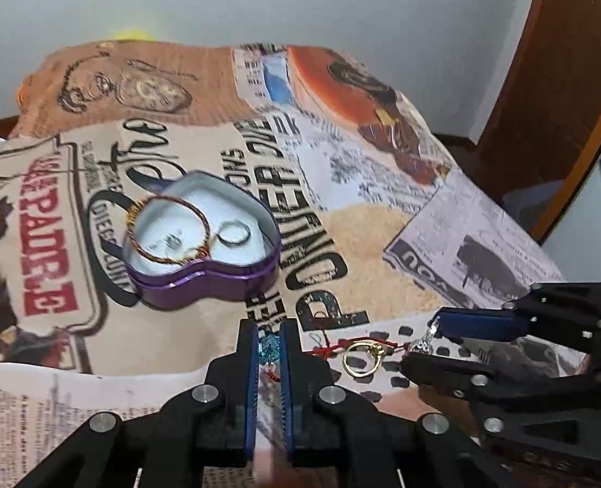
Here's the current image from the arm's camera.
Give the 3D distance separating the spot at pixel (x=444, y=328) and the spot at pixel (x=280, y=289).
108 millimeters.

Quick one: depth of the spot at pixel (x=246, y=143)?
331 millimeters.

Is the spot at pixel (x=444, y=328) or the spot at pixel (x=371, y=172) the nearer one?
The spot at pixel (x=444, y=328).

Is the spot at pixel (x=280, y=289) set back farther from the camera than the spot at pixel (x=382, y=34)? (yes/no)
No.

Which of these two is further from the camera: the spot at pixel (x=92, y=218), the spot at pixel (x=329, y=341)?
The spot at pixel (x=92, y=218).

